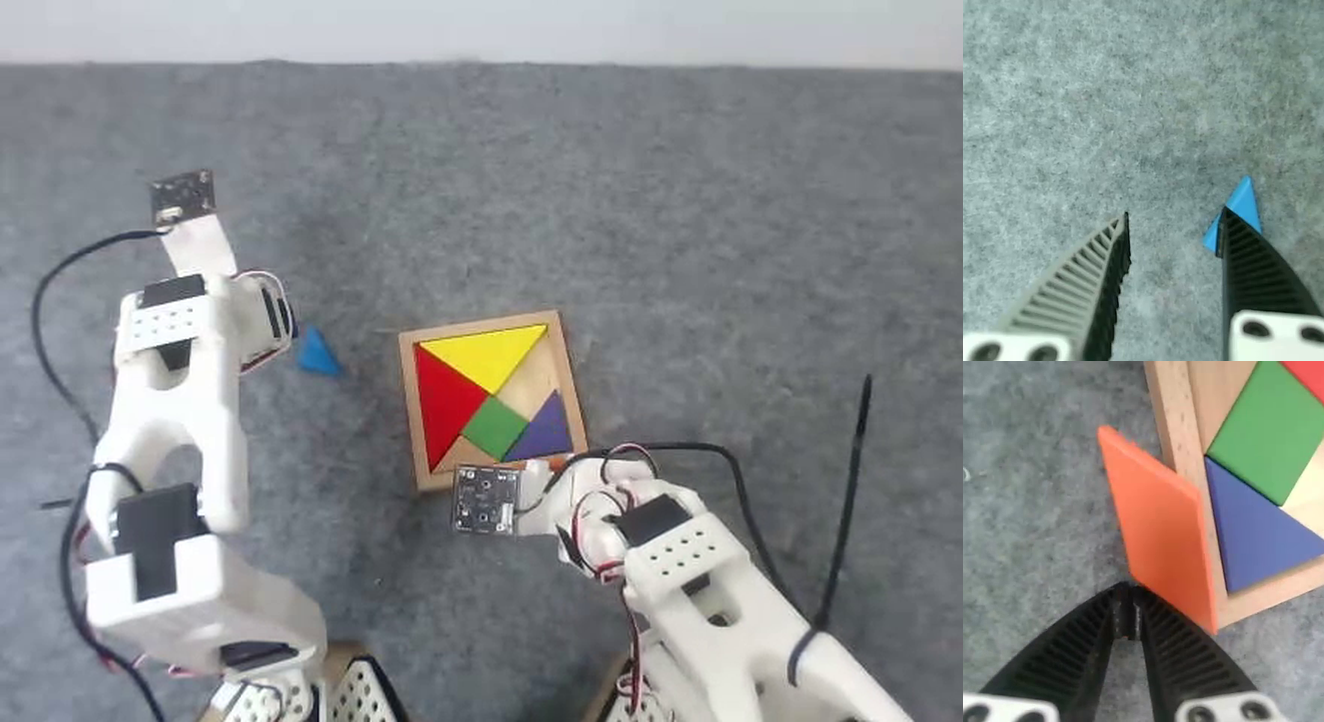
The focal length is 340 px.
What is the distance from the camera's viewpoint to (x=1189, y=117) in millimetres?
138

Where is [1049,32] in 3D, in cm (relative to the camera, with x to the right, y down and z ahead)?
(-3.6, -5.7, 13.3)

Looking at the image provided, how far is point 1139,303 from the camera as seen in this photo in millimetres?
149

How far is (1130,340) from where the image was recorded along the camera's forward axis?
0.151 meters

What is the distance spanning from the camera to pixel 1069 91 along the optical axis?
136 millimetres

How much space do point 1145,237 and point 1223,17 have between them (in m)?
0.095

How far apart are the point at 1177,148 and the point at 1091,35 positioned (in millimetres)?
55

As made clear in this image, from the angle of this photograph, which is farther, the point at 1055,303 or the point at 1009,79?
the point at 1009,79

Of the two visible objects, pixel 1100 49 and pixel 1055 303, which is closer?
pixel 1055 303

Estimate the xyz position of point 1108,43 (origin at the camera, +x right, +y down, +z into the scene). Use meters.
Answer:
(-0.014, -0.053, 0.134)

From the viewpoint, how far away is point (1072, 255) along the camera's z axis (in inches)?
4.14

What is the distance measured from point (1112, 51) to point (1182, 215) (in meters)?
0.072

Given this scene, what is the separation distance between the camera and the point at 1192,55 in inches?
5.34

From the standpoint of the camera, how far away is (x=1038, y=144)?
0.454 feet

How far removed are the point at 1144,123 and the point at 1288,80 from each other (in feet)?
0.202

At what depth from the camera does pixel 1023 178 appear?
140 mm

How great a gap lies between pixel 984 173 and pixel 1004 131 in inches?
0.73

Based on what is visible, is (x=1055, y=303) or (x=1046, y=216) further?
(x=1046, y=216)

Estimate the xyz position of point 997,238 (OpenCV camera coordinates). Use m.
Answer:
(-0.060, 0.024, 0.144)

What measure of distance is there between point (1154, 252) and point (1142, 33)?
89 mm

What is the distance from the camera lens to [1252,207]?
0.137 meters
